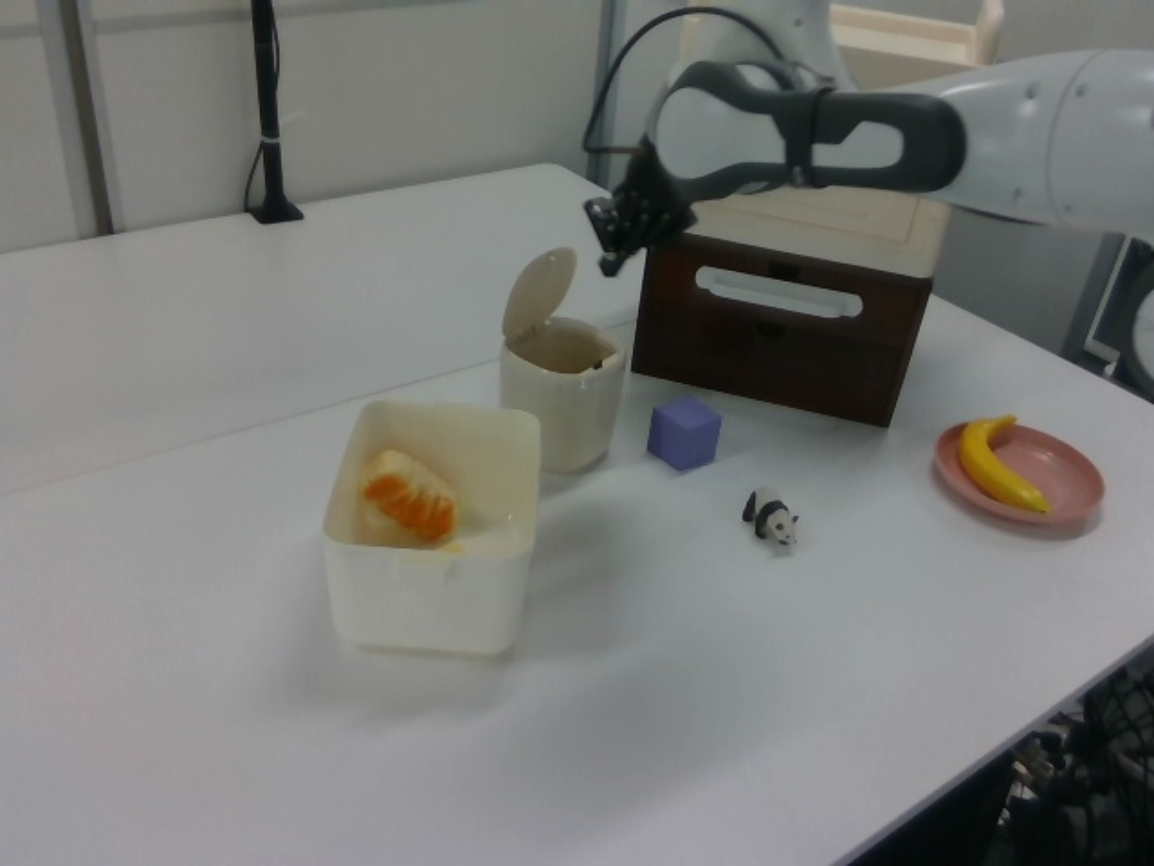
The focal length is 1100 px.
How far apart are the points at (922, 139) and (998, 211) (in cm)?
7.2
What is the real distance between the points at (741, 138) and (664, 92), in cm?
19.2
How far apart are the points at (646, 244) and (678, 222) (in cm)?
3.9
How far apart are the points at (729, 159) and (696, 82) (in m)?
0.066
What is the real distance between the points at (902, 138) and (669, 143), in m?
0.188
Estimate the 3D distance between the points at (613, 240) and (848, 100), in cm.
38.5
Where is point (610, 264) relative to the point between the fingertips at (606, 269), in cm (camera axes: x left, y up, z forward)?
-0.3, 0.3, -1.8
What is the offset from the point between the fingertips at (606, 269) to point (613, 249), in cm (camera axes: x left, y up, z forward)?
-0.6, 1.4, -3.9
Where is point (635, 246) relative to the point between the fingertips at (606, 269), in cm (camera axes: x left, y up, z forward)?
-2.8, 1.7, -4.1
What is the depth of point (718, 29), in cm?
88.6
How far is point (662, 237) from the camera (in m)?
1.104
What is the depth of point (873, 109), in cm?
71.8
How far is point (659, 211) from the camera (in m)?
1.065
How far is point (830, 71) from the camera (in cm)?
86.2
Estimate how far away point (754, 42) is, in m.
0.874
